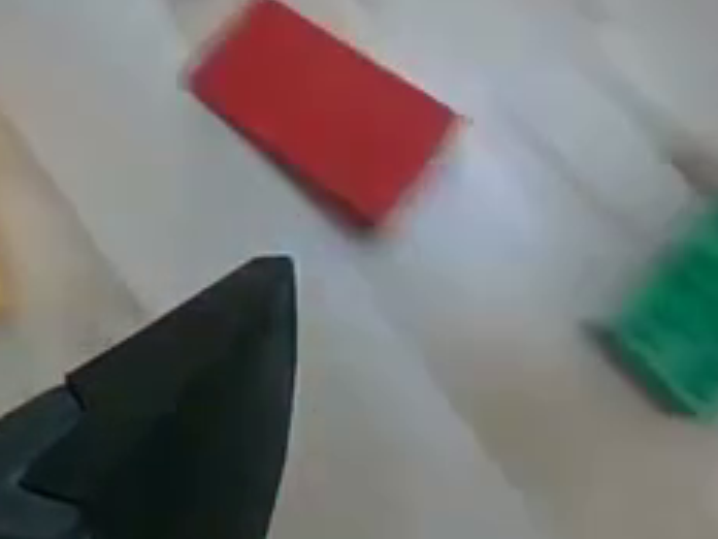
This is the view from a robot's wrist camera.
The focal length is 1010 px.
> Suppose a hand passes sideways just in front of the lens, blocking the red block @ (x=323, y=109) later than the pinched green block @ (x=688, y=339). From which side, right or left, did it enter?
right
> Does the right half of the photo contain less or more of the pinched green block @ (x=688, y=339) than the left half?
more
